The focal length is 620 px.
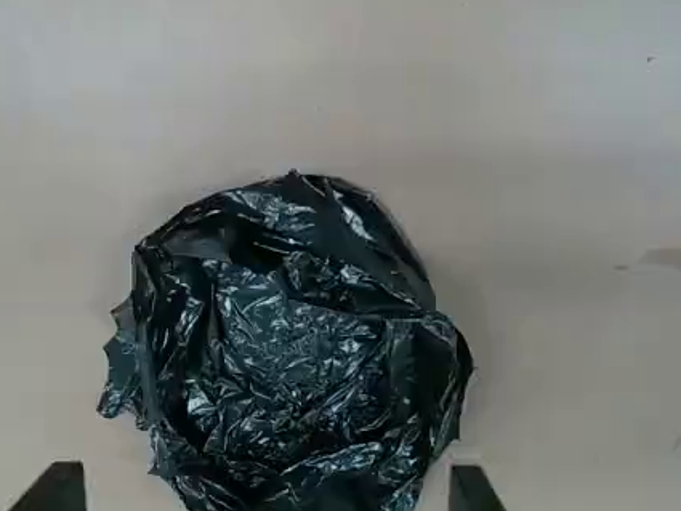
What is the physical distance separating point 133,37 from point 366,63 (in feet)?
0.68

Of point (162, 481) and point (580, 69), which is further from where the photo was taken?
point (162, 481)

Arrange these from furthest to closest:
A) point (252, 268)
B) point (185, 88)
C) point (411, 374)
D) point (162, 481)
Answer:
point (162, 481) → point (411, 374) → point (185, 88) → point (252, 268)

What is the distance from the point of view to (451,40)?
0.56m

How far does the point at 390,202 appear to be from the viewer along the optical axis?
1.937 ft

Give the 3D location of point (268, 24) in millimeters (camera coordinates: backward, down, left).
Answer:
(-547, -202, 64)

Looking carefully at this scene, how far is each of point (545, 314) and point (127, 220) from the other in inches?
16.47

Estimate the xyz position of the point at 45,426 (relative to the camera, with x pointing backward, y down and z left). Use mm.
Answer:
(-624, 179, 308)

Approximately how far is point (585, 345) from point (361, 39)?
1.220 feet

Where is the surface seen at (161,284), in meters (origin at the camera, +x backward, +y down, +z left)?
(-0.560, 0.027, 0.165)

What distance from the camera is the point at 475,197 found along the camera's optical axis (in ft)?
1.95

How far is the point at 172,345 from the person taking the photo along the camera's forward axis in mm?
577

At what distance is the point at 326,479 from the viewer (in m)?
0.62

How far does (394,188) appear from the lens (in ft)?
1.93

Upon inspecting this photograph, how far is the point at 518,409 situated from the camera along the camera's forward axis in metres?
0.65

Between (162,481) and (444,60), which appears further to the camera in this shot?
(162,481)

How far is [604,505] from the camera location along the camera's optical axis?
685mm

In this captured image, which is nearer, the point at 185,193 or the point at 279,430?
the point at 185,193

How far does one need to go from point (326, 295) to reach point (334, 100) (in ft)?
0.60

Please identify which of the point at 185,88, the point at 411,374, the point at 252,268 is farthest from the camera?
the point at 411,374

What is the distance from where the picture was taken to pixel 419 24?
0.56 metres

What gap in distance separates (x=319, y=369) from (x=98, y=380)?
0.740 ft

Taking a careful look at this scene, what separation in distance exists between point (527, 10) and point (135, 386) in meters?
0.51
